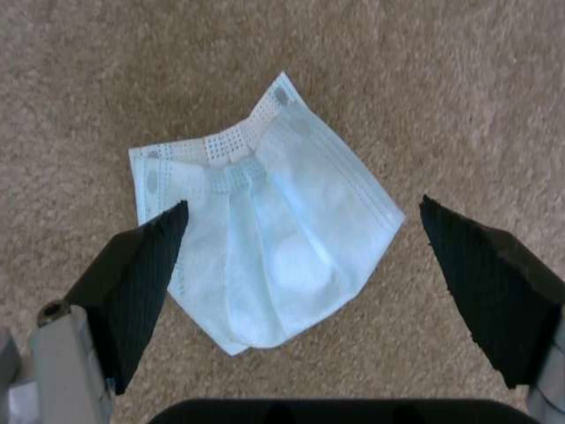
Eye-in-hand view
Need to know the nearer one: point [348, 323] or point [34, 237]. Answer in a sentence.

That's point [34, 237].

Need to know the nearer one: the mask at [265, 235] or point [465, 134]. Answer in a sentence.

That's the mask at [265, 235].

In this image, is point [218, 325] over 7 centimeters away from the camera?

yes

What's the as-the-crow-flies distance from the mask at [265, 235] to point [20, 117]? Roughly is fine. Answer in a sentence.

The distance is about 11 centimeters.

Guess how far point [244, 357] is from the lens. Roughly is fine. Answer in a sentence.

The depth is 15 centimeters.

From where this photo was taken, how far away is point [215, 126]? Roughly is fine. Tell me briefly.

Looks like 14 centimeters.

Checking: how far is point [20, 117] from my camera right now? Roughly is fine. Tell me briefly.

Close to 12 centimeters.

How far is it from point [218, 325] over to point [244, 357]? Roughly is fine. Tell me briefly.

Somewhere around 2 centimeters.

